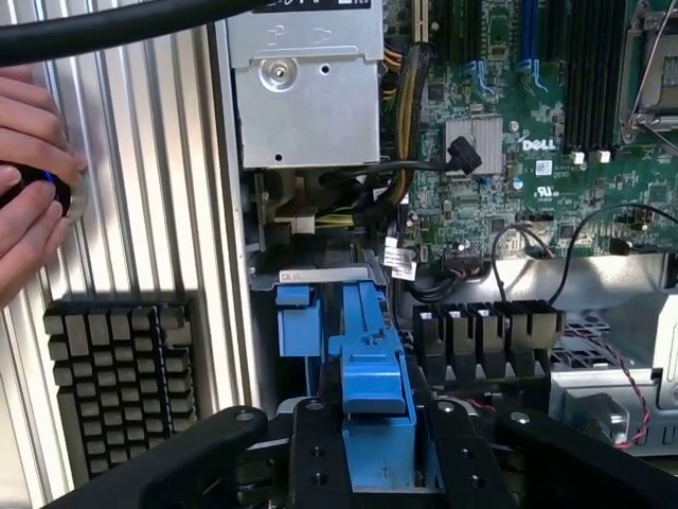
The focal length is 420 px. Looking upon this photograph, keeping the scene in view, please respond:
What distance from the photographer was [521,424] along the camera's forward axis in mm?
101

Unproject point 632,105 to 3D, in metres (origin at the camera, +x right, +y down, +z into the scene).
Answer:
(0.231, -0.120, 0.323)

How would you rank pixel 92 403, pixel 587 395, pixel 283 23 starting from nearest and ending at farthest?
pixel 283 23, pixel 587 395, pixel 92 403

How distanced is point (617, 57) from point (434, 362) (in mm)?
269

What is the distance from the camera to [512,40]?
314 millimetres

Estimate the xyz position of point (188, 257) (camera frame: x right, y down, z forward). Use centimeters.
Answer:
(-13.4, -0.2, 37.0)

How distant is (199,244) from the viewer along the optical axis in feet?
1.209

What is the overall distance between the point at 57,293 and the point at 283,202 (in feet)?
0.872

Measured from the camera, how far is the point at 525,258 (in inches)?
13.81

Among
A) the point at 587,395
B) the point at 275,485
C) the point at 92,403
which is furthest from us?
the point at 92,403

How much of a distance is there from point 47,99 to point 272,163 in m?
0.235

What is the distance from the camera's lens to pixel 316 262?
0.226 m

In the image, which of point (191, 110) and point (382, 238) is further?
point (191, 110)

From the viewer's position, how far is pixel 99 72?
335mm

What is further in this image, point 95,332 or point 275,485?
point 95,332

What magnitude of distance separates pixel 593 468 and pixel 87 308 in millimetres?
380

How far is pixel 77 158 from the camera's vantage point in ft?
1.115

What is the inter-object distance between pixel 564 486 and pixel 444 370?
0.197 m

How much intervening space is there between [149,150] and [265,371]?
0.736ft

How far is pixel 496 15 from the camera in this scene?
0.310 meters

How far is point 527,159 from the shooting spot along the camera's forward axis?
1.095 feet

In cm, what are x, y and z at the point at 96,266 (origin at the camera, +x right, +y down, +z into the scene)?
(-21.7, 0.7, 37.1)

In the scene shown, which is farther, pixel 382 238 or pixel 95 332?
pixel 95 332
